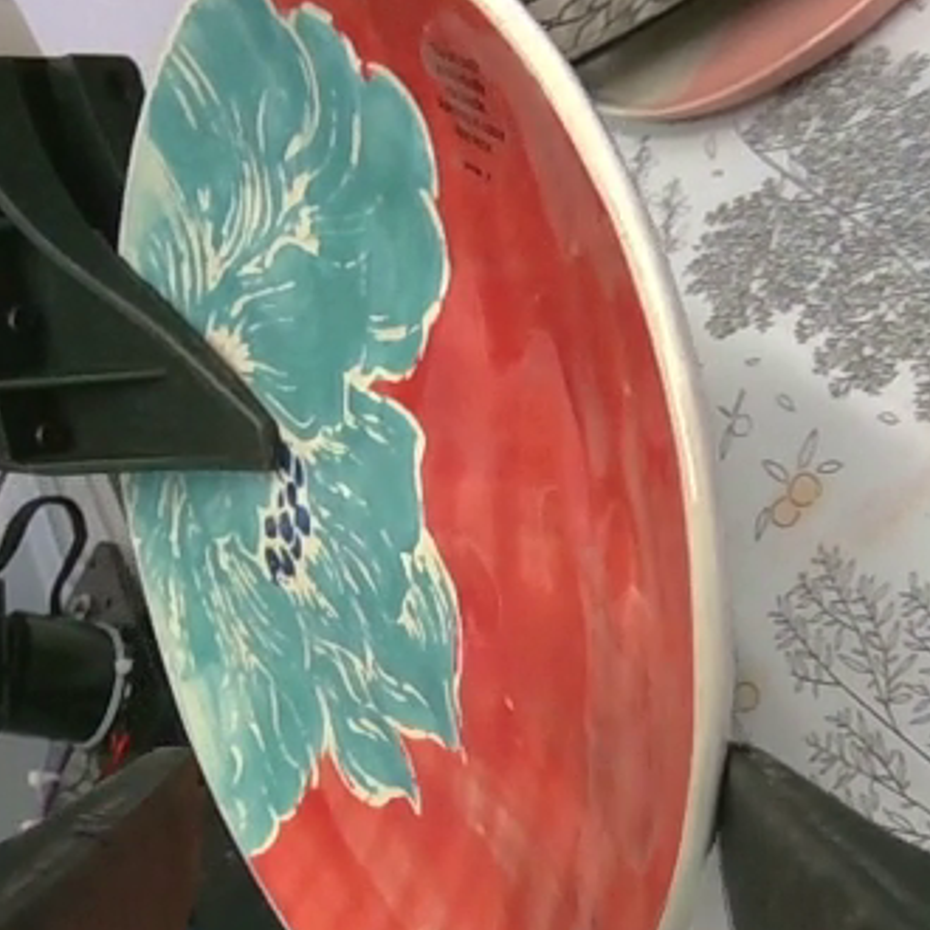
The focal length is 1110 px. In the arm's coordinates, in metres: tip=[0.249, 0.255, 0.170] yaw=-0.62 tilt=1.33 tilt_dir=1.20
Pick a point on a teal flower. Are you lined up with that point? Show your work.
Teal flower: pixel (283, 221)
Going straight down, the gripper lands at: (610, 804)
Gap right in the image: about -0.052 m
Gap up in the image: about 0.123 m
Image right, in the arm's axes = (cos(yaw), sin(yaw)) = (cos(-0.62), sin(-0.62)) = (0.814, -0.581)
Image up, in the arm's axes = (-sin(yaw), cos(yaw)) = (0.581, 0.814)
Move = gap right * image right + gap up * image up = -0.052 * (0.814, -0.581) + 0.123 * (0.581, 0.814) = (0.029, 0.130) m
Goal = tip + move = (0.249, 0.255) + (0.029, 0.130) = (0.278, 0.385) m
Distance to move = sqrt(0.029^2 + 0.130^2) = 0.133 m
Lined up (within 0.02 m)? 0.133 >= 0.02, so no
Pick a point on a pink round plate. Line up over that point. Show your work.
Pink round plate: pixel (446, 638)
Going straight down, the gripper lands at: (610, 804)
Gap right in the image: about -0.045 m
Gap up in the image: about 0.040 m
Image right, in the arm's axes = (cos(yaw), sin(yaw)) = (cos(-0.62), sin(-0.62)) = (0.814, -0.581)
Image up, in the arm's axes = (-sin(yaw), cos(yaw)) = (0.581, 0.814)
Move = gap right * image right + gap up * image up = -0.045 * (0.814, -0.581) + 0.040 * (0.581, 0.814) = (-0.013, 0.059) m
Goal = tip + move = (0.249, 0.255) + (-0.013, 0.059) = (0.236, 0.314) m
Distance to move = sqrt((-0.013)^2 + 0.059^2) = 0.060 m
Lined up before moving (within 0.02 m)? 0.060 >= 0.02, so no
